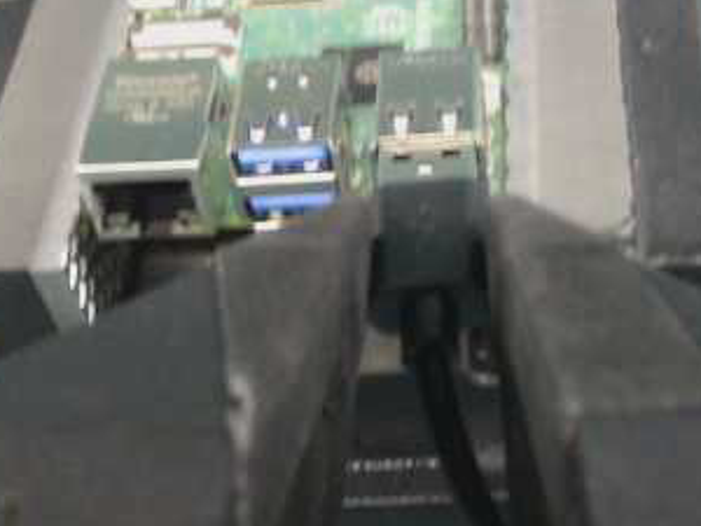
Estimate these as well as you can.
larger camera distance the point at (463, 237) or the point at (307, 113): The point at (307, 113)
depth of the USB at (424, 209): 162 millimeters
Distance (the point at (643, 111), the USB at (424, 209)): 65 millimeters
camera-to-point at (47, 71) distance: 231 millimeters
